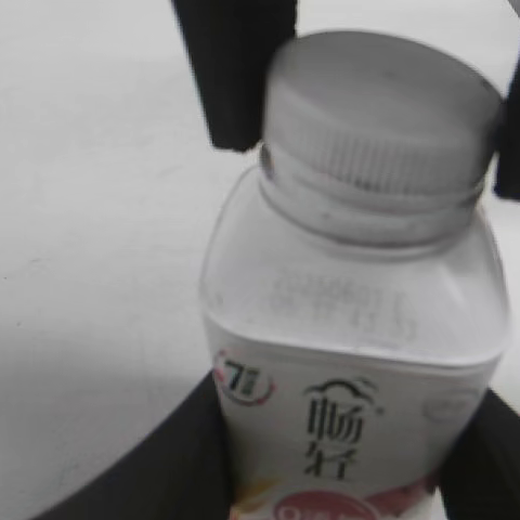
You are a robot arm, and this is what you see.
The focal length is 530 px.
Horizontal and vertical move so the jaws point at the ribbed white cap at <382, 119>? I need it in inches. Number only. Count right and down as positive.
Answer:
(0.2, -2.6)
